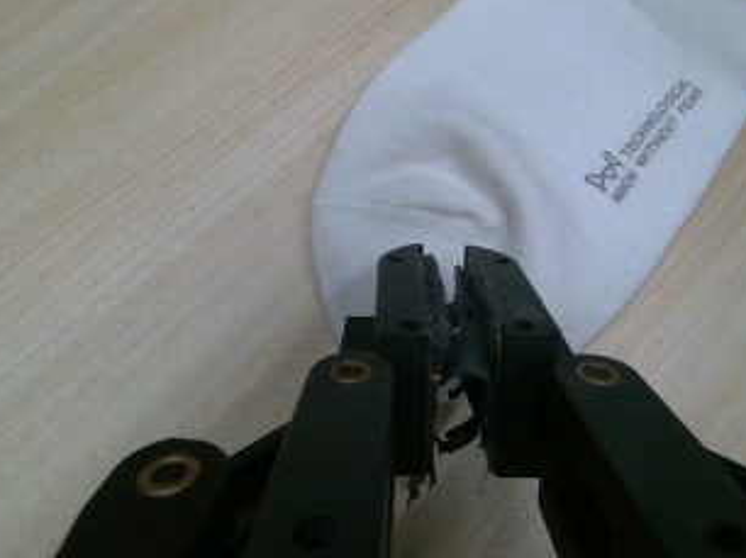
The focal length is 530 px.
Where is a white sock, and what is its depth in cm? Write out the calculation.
Pixel: (537, 135)
Edges: (427, 32), (676, 229)
Apparent size = √((676 - 427)² + (229 - 32)²) = 318 px
Actual size ≈ 8.1 cm
Depth = focal length × actual size / apparent size = 530 × 8.1 / 318 = 13.5 cm
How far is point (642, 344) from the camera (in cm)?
11.8
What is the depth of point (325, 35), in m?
0.14
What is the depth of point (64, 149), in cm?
12.1
